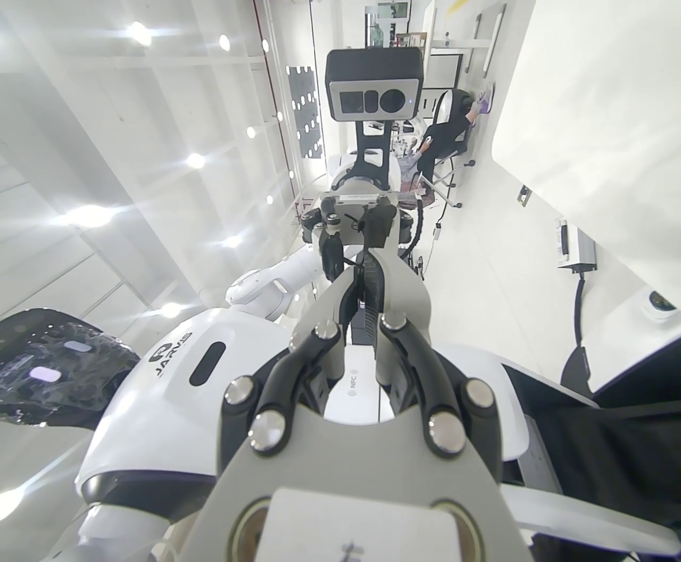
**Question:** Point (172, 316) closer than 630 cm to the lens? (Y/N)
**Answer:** Y

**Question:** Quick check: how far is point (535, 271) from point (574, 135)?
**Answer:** Best guess: 1331 mm.

